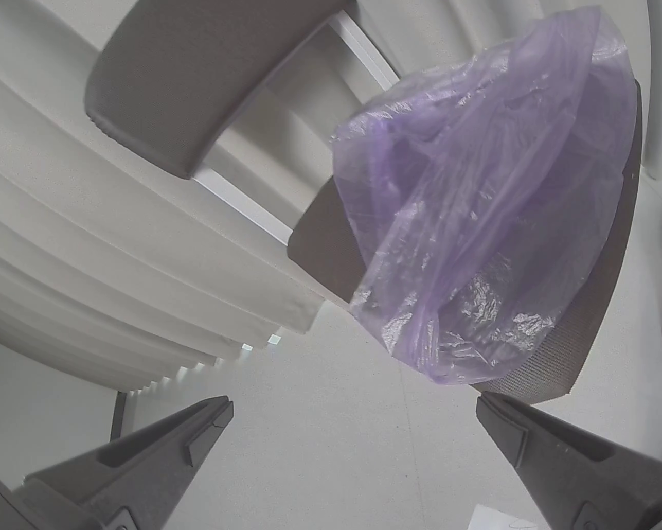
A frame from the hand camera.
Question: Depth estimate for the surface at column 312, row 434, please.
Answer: ~706 millimetres.

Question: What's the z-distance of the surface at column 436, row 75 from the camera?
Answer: ~275 millimetres.

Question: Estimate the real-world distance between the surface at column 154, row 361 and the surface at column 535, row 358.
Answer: ~1610 millimetres.

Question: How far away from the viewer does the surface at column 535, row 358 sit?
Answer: ~138 millimetres.

